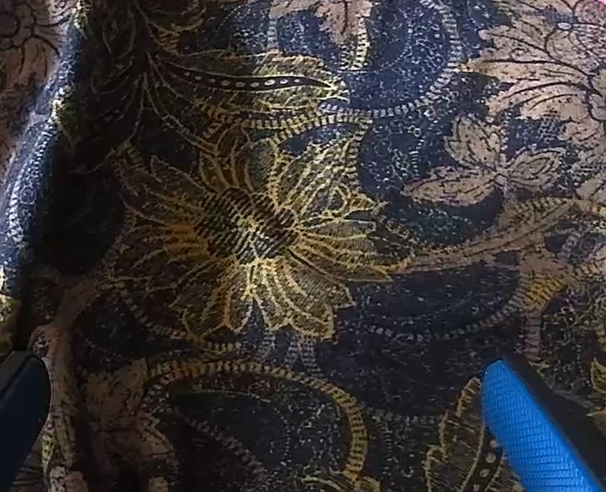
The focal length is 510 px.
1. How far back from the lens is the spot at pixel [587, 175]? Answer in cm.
~16.4 cm
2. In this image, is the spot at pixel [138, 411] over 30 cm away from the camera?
no
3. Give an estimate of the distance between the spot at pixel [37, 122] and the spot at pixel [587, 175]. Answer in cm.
~20.1 cm
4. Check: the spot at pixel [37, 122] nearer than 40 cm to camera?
yes
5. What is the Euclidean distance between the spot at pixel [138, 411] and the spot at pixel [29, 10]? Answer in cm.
~17.3 cm
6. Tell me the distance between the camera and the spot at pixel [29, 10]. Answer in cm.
~18.5 cm
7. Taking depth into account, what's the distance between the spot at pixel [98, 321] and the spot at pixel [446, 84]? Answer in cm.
~14.9 cm
